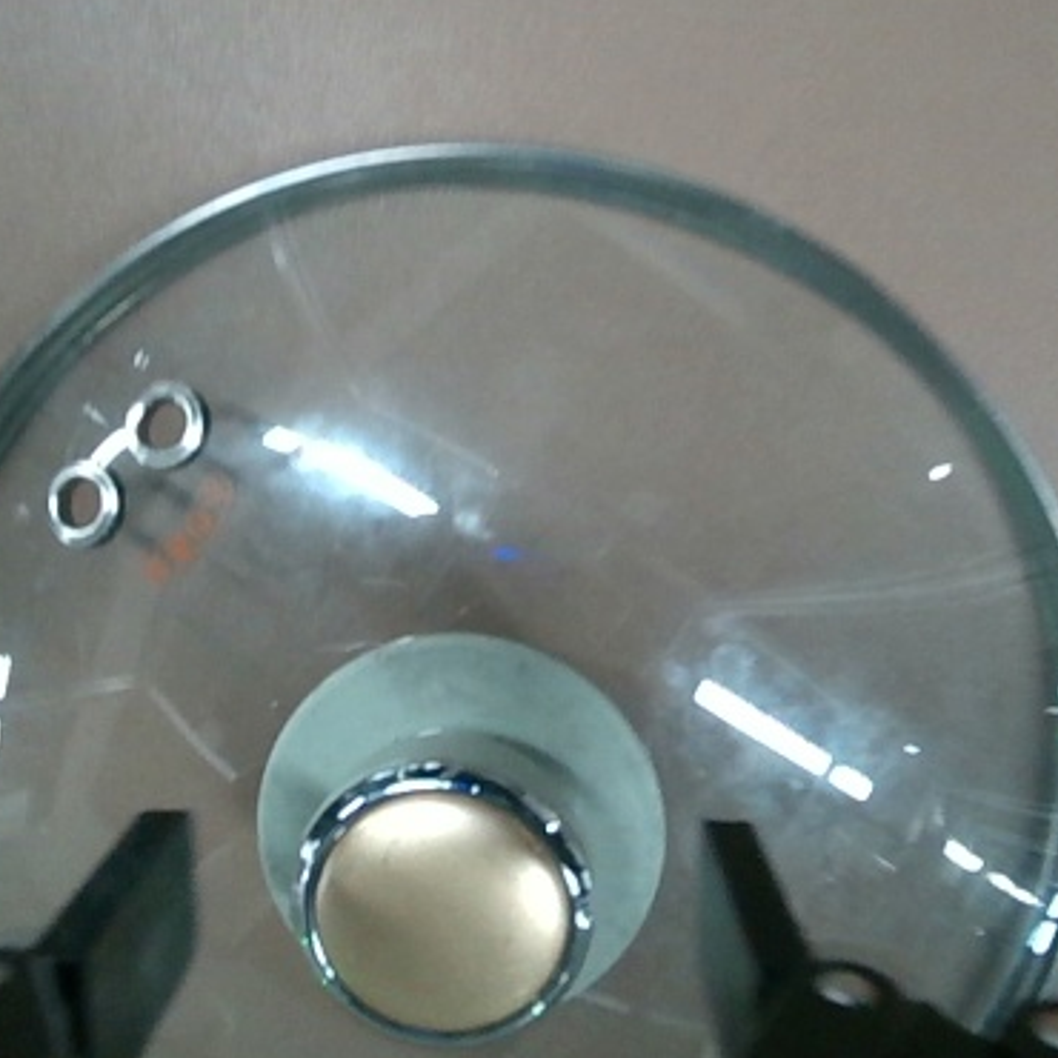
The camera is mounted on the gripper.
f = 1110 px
[INFO] distance camera to the copper knob: 6.4in
[INFO] the copper knob aperture needed: 1.6in
